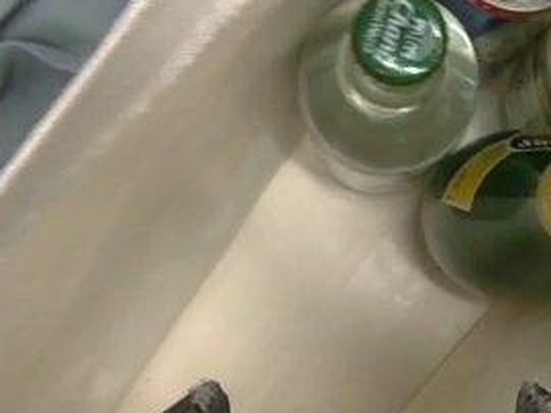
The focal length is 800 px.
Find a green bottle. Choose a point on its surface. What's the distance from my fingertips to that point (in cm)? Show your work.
Where the fingertips would meet: at (368, 400), depth ≈ 14.9 cm
Green bottle: at (541, 201), depth ≈ 21.5 cm
Ahead = object depth - fingertip depth = 21.5 - 14.9 = 6.6 cm
Right of the fingertips ≈ 4.6 cm
Down from the fingertips ≈ -4.5 cm
Total distance = sqrt(ahead^2 + right^2 + down^2) = sqrt(6.6^2 + 4.6^2 + (-4.5)^2) = 9.2 cm
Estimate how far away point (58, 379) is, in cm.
31.2
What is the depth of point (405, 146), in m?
0.272
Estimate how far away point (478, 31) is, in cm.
28.2
